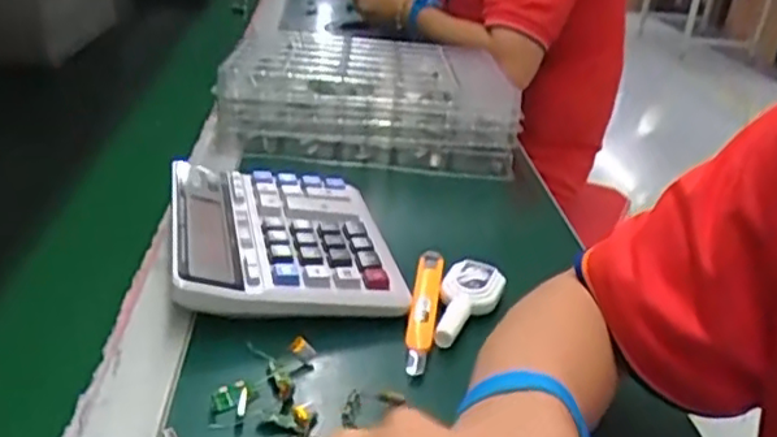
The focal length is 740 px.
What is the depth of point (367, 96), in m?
0.79
